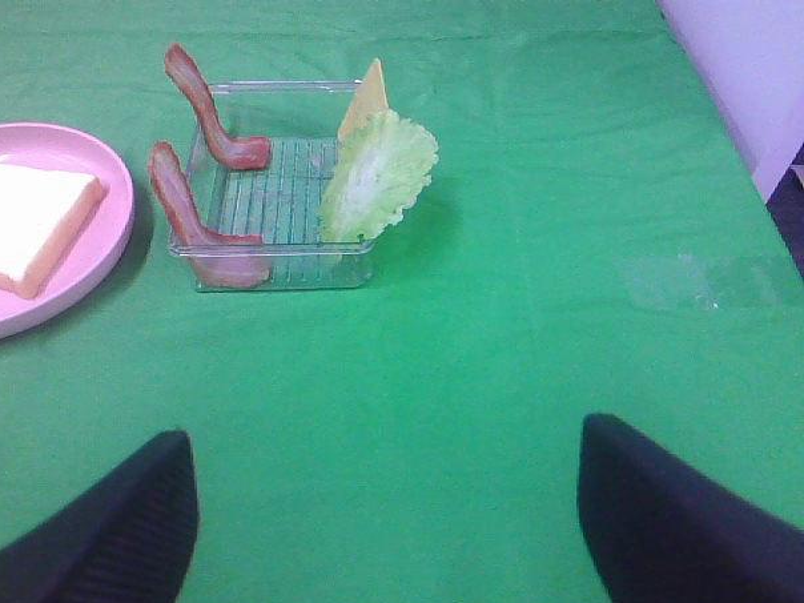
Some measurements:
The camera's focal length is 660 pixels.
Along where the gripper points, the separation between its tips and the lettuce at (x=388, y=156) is 35 centimetres.
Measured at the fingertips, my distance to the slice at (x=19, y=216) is 42 centimetres.
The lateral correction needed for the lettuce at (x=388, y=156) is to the right.
